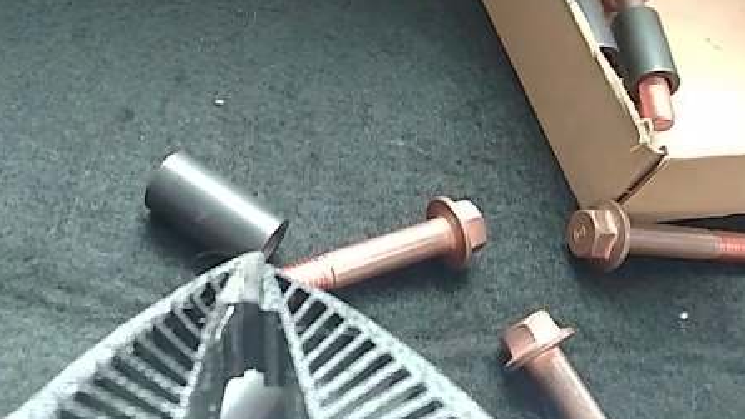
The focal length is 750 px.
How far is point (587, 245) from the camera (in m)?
0.208
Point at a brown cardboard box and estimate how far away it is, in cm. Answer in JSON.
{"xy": [536, 24], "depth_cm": 24.7}
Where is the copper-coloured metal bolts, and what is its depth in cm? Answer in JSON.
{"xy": [383, 251], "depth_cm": 18.8}
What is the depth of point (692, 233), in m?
0.225
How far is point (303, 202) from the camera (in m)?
0.200
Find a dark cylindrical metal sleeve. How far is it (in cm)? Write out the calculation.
Position in the image: (213, 205)
Edge pixels: (153, 175), (272, 252)
Size in the image = sqrt((272 - 153)**2 + (252 - 175)**2) = 142 px
Actual size ~ 3.4 cm
Distance from the camera = focal length * actual size / size in the image = 750 * 3.4 / 142 = 18.0 cm
